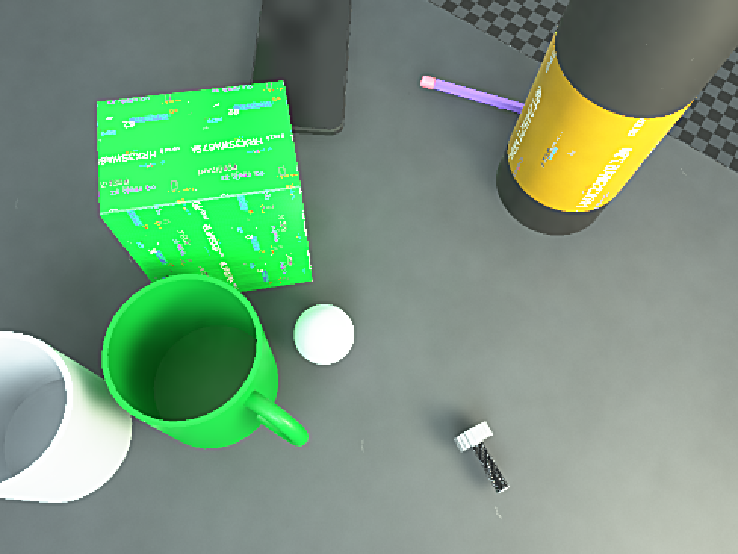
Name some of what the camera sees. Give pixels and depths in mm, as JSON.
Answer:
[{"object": "ball", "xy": [324, 333], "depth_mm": 419}, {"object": "bolt", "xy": [481, 451], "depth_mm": 421}, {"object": "box", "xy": [206, 185], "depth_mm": 339}, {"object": "mug", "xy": [8, 426], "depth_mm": 427}]

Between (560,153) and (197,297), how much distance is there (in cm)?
24.0

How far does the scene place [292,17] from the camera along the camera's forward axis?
1.796 feet

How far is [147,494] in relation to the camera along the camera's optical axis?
1.376 feet

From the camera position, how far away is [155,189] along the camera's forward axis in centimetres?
33.7

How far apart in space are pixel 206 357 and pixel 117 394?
104mm

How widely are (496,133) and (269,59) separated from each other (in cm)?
19.5

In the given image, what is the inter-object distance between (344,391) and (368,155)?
0.610 ft

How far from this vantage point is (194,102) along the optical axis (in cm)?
35.7

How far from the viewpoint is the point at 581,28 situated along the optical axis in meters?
0.33

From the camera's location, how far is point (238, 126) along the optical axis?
35.2cm

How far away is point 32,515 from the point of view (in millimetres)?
413

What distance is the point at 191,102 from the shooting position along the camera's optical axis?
0.36 meters

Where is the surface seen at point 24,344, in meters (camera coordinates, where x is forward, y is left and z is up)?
(0.360, 0.185, -0.036)

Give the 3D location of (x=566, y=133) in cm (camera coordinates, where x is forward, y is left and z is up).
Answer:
(38.4, -11.8, 8.6)
